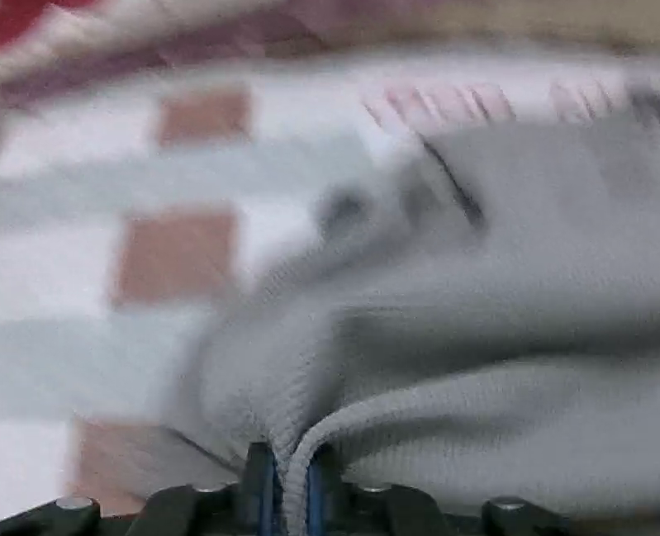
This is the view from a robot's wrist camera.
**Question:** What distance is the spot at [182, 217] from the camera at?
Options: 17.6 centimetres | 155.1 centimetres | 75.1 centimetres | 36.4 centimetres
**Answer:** 36.4 centimetres

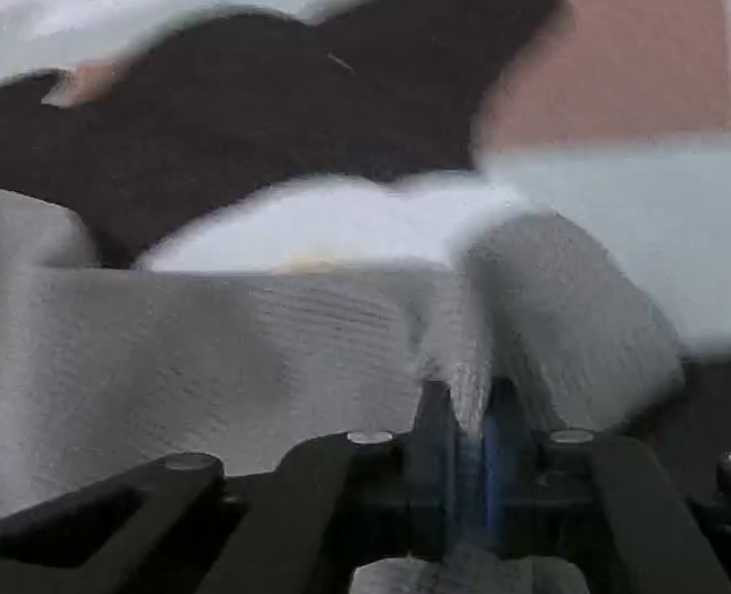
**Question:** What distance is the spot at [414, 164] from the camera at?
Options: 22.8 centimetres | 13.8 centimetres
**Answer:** 22.8 centimetres

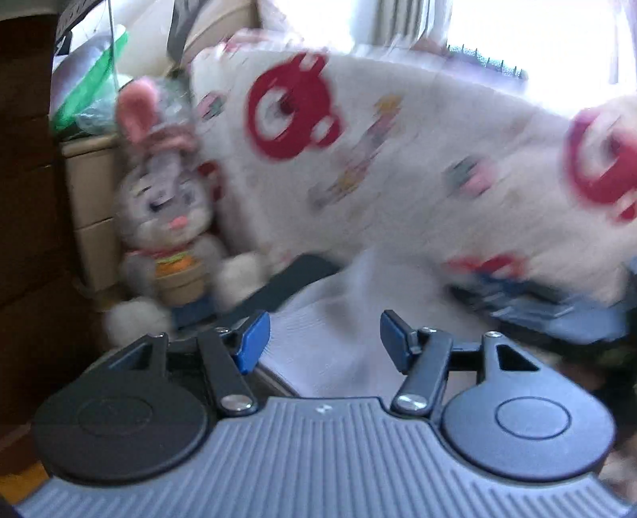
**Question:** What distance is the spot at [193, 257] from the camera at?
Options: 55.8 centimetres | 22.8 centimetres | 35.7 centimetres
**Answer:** 55.8 centimetres

